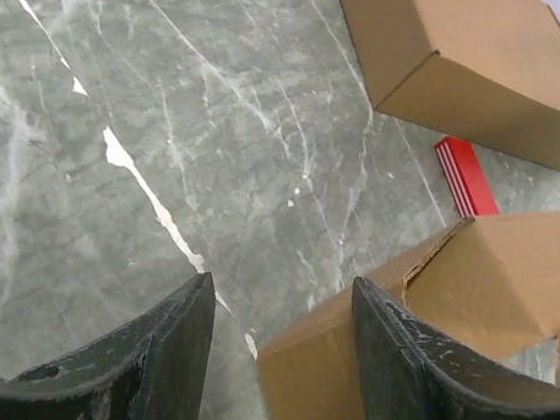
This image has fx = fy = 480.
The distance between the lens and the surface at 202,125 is 25.4 centimetres.
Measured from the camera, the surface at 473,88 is 34.1 centimetres away.
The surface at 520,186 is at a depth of 41.5 centimetres.
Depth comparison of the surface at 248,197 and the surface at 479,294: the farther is the surface at 248,197.
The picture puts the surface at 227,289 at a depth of 21.4 centimetres.
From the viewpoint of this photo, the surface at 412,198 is 32.0 centimetres away.
